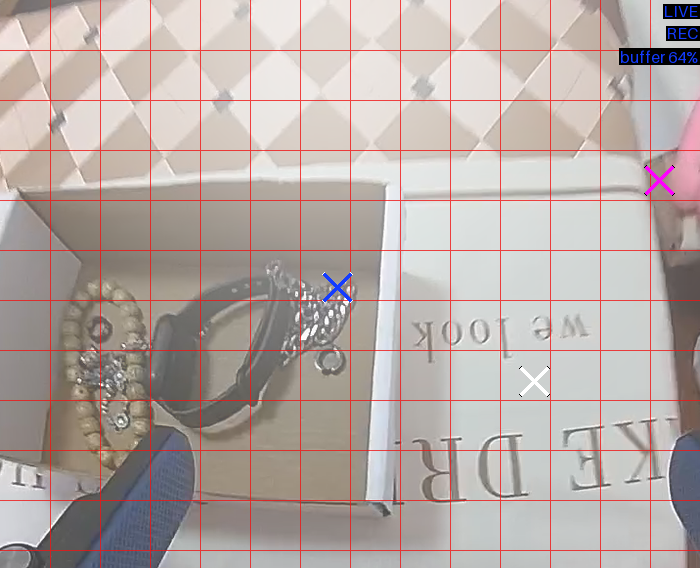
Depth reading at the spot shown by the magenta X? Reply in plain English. The spot shown by the magenta X is at a depth of 67.9 cm.
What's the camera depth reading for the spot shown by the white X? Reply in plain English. The camera is separated from the spot shown by the white X by 26.4 cm.
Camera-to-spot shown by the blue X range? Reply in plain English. The image puts the spot shown by the blue X at a depth of 28.9 cm.
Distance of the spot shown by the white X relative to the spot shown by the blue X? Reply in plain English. The direct distance between the spot shown by the blue X and the spot shown by the white X works out to 10.2 cm.
